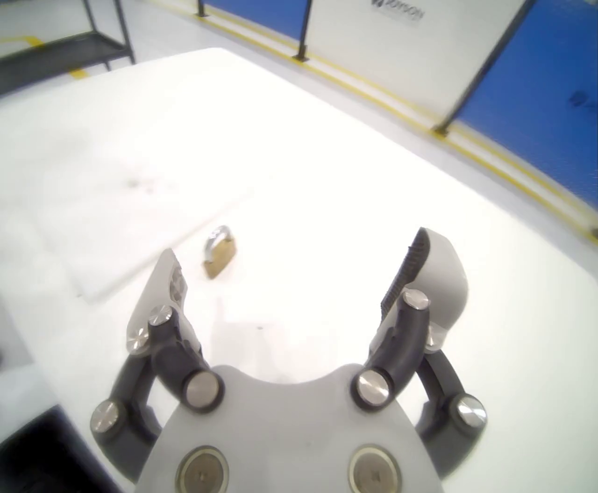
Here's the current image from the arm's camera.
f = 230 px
Straight-line distance, the padlock @ column 220, row 251 to point column 289, row 239: 9 centimeters.
Of the two, point column 424, row 44 and the padlock @ column 220, row 251, the farther is point column 424, row 44.
Comparing point column 198, row 12 with point column 250, row 333, the nearer to the camera is point column 250, row 333.
Straight-line distance, point column 67, row 203 to point column 424, row 44: 216 centimeters.
Looking through the camera, point column 232, row 35 is about 203 centimeters away.
Point column 74, row 218 appears at a camera distance of 25 centimeters.
Taking depth into account, point column 232, row 35 and point column 198, row 12 are 68 centimeters apart.
Relative to the camera, point column 67, row 203 sits at a depth of 26 centimeters.
